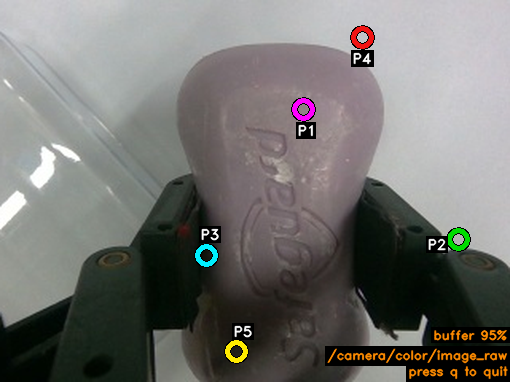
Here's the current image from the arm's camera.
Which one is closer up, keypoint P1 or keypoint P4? Keypoint P1.
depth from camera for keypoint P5 74 millimeters.
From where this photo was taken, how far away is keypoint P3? 79 millimeters.
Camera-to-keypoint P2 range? 148 millimeters.
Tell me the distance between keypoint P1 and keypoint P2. 114 millimeters.
